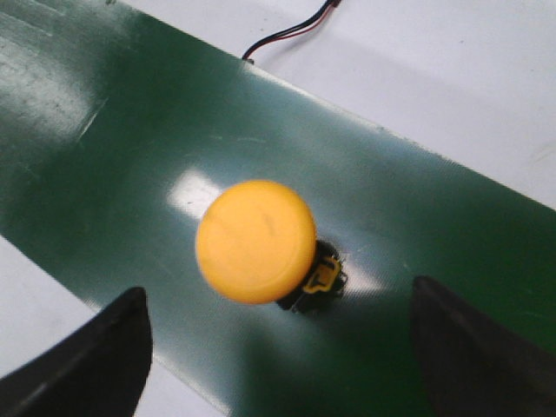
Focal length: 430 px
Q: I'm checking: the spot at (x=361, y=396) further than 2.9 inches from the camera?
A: yes
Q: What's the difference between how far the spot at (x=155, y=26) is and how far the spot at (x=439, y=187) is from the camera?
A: 2.0 inches
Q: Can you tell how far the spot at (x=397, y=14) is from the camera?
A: 11.9 inches
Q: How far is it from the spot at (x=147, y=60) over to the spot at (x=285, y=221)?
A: 6.3 inches
